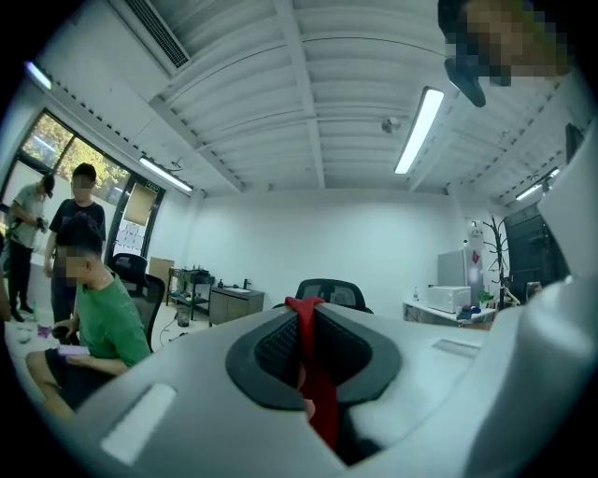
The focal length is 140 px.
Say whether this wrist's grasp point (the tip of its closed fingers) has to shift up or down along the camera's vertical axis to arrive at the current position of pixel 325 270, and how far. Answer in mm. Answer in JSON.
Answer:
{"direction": "down", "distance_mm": 473}

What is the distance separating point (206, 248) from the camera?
2736 mm

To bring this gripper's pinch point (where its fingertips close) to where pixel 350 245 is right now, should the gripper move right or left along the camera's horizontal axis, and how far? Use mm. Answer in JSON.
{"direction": "right", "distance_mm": 767}

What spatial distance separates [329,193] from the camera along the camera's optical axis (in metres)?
2.510

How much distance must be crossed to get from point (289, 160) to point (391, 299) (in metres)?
2.760

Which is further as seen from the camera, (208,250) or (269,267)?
(208,250)

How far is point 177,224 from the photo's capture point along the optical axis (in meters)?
2.741

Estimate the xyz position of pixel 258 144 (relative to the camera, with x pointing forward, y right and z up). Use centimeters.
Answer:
(183.0, -66.1, 138.7)

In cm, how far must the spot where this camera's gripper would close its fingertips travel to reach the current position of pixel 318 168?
222.7

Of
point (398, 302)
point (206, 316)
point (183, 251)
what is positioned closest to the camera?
point (398, 302)

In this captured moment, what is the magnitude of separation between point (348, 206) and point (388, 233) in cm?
80.8

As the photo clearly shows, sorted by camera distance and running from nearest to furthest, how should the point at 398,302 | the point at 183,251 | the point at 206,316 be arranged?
the point at 398,302 → the point at 206,316 → the point at 183,251

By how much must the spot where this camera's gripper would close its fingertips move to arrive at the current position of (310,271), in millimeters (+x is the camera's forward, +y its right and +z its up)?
(2106, 119, -495)

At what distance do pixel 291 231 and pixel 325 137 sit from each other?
1571mm

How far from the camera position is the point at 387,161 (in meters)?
1.875

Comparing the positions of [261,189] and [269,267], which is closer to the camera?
[269,267]

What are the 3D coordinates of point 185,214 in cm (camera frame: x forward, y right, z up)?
(295.4, -297.3, 58.0)

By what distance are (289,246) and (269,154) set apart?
1.549 metres

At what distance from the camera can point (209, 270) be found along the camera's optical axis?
2.580 m

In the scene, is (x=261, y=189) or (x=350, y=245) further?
(x=261, y=189)

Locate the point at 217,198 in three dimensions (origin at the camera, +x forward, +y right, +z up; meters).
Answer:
(3.063, -2.078, 0.944)

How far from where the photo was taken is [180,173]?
2.323 metres

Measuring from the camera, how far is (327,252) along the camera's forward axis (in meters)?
2.243

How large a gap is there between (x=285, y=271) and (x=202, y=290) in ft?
5.777

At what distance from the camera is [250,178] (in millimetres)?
2663

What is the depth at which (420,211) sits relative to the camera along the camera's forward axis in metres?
2.087

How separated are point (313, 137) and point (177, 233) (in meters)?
3.577
